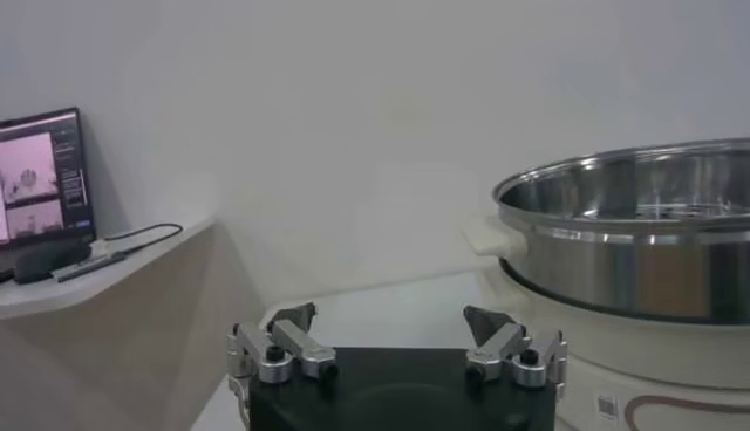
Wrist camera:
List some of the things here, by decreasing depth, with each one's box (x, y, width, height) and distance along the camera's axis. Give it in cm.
- white electric cooker base: [479, 267, 271, 164], 31.2 cm
- stainless steel steamer pot: [468, 138, 282, 186], 25.6 cm

